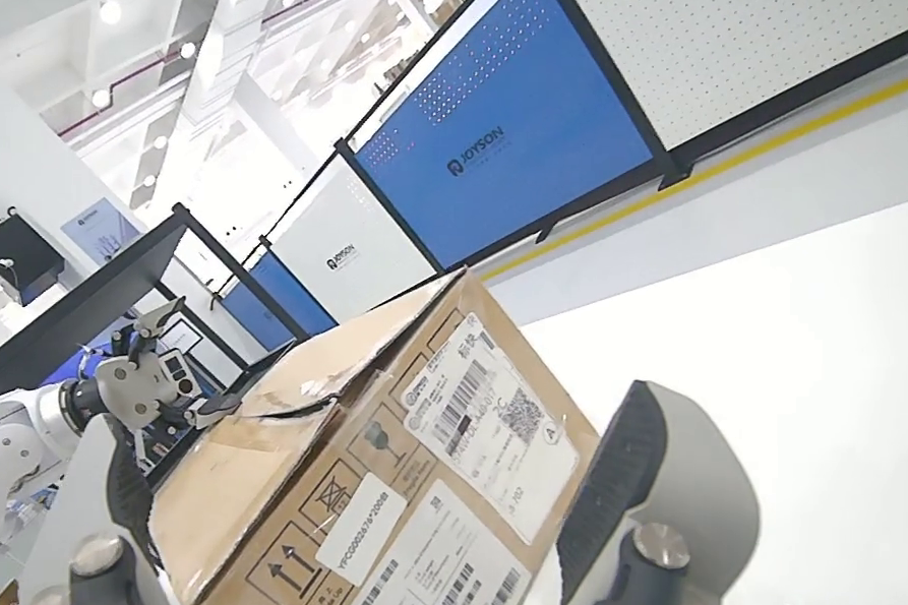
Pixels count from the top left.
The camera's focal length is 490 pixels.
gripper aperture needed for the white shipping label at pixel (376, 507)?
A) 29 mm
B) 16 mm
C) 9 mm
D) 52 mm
A) 29 mm
